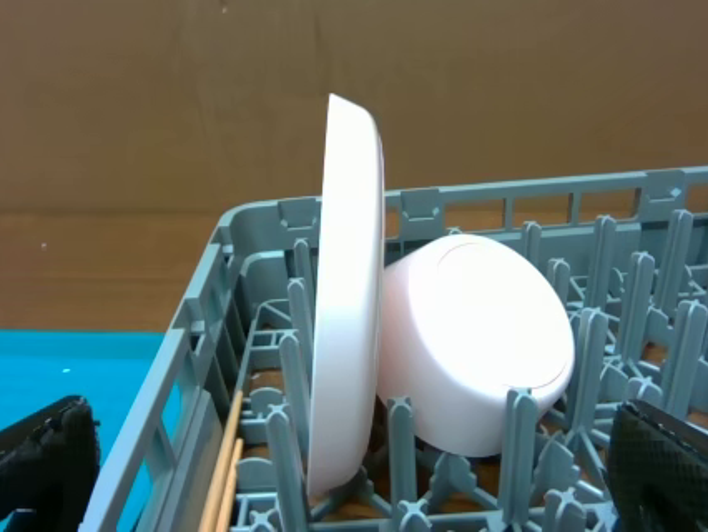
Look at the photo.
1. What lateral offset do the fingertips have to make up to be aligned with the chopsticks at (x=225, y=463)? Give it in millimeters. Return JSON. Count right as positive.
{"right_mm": -69}
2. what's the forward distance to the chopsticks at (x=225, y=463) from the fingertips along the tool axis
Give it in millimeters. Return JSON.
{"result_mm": 138}
